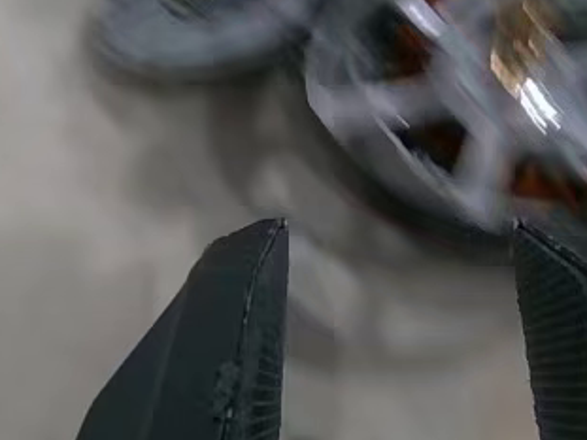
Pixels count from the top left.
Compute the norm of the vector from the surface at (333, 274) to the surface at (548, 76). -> approximately 2.5 in
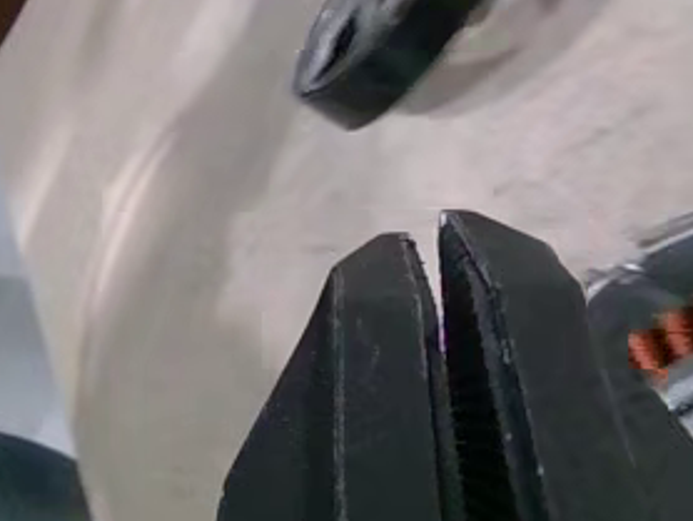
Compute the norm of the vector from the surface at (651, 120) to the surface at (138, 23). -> approximately 11.3 in
